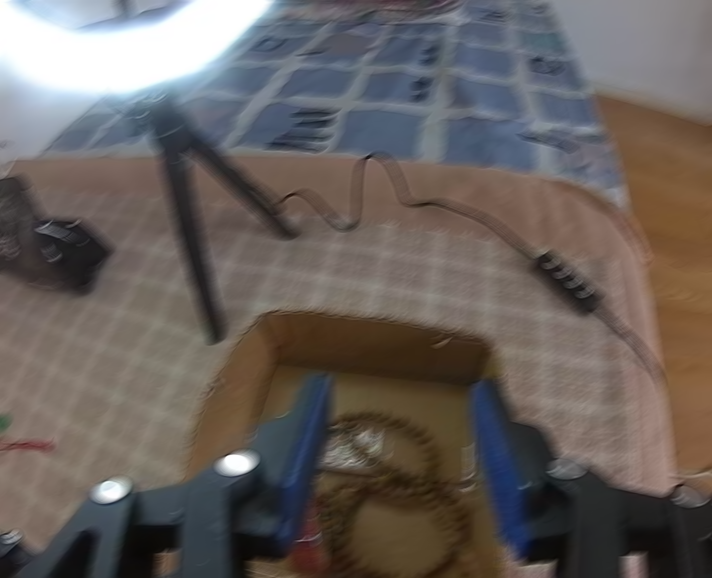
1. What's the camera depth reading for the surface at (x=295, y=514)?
7.0 cm
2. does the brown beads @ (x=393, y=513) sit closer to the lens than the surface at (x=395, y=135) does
yes
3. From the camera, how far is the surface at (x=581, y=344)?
31.8 cm
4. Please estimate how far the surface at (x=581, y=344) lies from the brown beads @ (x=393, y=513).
20.2 cm
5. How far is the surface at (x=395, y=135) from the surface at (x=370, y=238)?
21.0 cm
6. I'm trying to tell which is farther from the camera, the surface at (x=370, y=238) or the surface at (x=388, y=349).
the surface at (x=370, y=238)
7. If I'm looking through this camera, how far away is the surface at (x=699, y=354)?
62.4 cm
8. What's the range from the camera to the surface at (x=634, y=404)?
28.7 cm
